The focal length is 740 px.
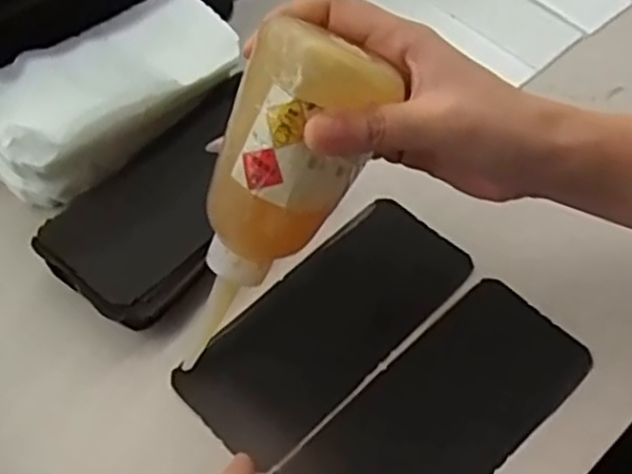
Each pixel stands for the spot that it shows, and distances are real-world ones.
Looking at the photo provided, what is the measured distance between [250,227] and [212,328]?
3.06 inches

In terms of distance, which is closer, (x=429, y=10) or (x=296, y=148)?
(x=296, y=148)

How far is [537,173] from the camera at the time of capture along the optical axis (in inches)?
13.38

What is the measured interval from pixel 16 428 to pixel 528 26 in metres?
0.41

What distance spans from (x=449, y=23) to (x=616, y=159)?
219mm

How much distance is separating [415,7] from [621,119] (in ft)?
0.74

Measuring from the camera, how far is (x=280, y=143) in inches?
11.85

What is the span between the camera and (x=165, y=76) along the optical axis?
0.41m

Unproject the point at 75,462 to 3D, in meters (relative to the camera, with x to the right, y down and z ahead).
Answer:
(-0.112, 0.105, 0.343)

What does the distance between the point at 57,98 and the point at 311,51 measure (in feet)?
0.56

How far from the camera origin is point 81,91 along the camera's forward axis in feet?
1.32

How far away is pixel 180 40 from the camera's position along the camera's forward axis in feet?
1.42

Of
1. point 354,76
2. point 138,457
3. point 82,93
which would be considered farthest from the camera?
point 82,93

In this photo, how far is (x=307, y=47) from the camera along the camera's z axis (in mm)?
294

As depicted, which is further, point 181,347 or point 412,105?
point 181,347

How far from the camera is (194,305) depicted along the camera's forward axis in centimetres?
37.7

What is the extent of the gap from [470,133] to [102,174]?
0.713ft

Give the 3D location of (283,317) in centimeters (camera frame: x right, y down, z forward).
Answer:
(-2.2, 5.6, 51.1)

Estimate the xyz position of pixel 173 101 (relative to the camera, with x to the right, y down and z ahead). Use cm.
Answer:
(-8.0, -7.6, 41.7)

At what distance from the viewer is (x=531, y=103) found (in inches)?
13.05

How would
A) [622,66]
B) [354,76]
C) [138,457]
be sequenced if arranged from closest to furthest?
1. [354,76]
2. [138,457]
3. [622,66]

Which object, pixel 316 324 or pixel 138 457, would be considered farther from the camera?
pixel 316 324

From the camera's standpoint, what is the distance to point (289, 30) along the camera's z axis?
0.30 meters
